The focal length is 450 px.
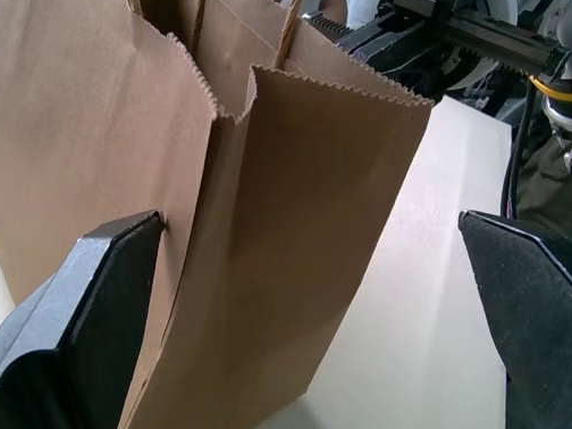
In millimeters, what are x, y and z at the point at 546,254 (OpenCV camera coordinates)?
(44, 7, 76)

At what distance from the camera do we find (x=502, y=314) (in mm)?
89

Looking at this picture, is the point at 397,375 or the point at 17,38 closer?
the point at 17,38

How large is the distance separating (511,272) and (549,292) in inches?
0.45

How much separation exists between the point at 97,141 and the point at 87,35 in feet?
0.104

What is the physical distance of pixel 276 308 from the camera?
136mm

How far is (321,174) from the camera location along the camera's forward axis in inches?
4.28

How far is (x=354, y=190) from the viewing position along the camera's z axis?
121mm

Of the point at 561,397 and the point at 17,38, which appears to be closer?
the point at 561,397

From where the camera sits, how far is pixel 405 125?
117 millimetres

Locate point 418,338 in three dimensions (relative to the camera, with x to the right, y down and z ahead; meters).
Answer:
(0.074, 0.070, 0.257)

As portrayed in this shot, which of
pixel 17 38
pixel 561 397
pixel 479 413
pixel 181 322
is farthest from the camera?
pixel 479 413

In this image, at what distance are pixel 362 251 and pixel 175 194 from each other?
0.073 metres

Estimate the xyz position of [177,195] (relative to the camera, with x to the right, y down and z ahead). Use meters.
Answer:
(-0.023, -0.004, 0.094)

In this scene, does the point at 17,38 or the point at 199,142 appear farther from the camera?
the point at 17,38

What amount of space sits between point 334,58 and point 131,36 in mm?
58

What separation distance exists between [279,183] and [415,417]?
167 mm

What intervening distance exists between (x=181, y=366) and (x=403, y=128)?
8.3 cm

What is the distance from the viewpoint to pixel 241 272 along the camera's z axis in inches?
4.36

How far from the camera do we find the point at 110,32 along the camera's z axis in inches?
4.69

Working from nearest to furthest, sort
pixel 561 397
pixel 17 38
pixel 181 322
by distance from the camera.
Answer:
pixel 561 397 < pixel 181 322 < pixel 17 38

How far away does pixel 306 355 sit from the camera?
0.584 feet

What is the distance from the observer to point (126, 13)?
114 millimetres
